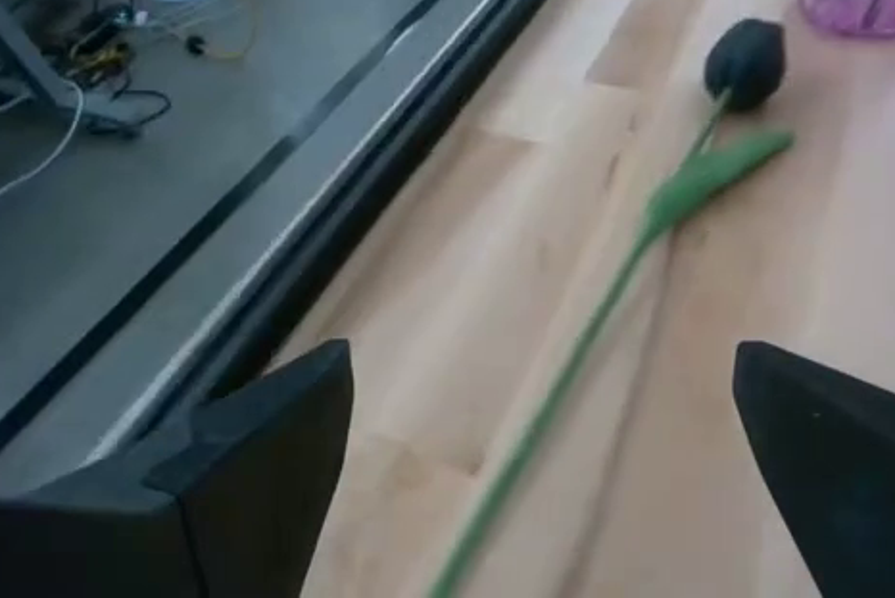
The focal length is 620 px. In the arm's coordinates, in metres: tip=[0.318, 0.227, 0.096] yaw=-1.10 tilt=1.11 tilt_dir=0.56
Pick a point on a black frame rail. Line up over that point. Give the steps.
Black frame rail: at (352, 212)
Spot straight below the gripper: (583, 555)
Error right in the image ≈ -0.088 m
Error up in the image ≈ 0.142 m
Image right, in the arm's axes = (cos(yaw), sin(yaw)) = (cos(-1.10), sin(-1.10)) = (0.454, -0.891)
Image up, in the arm's axes = (-sin(yaw), cos(yaw)) = (0.891, 0.454)
Move = error right × image right + error up × image up = -0.088 × (0.454, -0.891) + 0.142 × (0.891, 0.454) = (0.087, 0.143) m
New position = tip + move = (0.318, 0.227) + (0.087, 0.143) = (0.405, 0.370) m
Distance to move = √(0.087² + 0.143²) = 0.167 m
Lined up before moving (within 0.02 m)? 0.167 ≥ 0.02, so no
